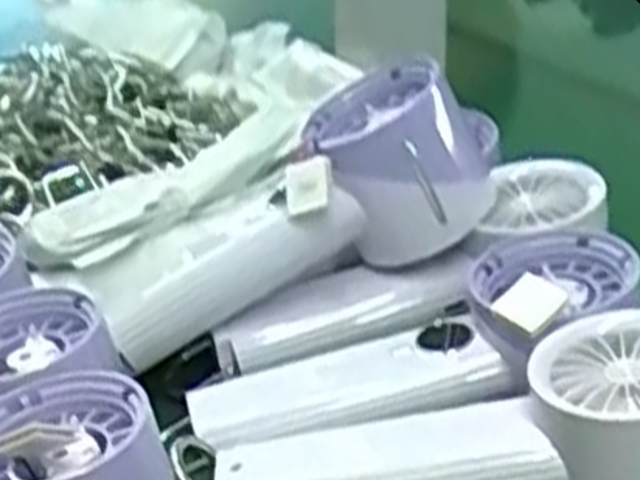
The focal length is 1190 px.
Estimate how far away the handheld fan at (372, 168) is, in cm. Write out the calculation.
Endpoints: (109, 329), (473, 128)
Real span ~ 17.0 cm
Span in pixels = sqrt((473 - 109)**2 + (329 - 128)**2) = 416 px
Distance = focal length * real span / span in pixels = 1190 * 17.0 / 416 = 48.6 cm
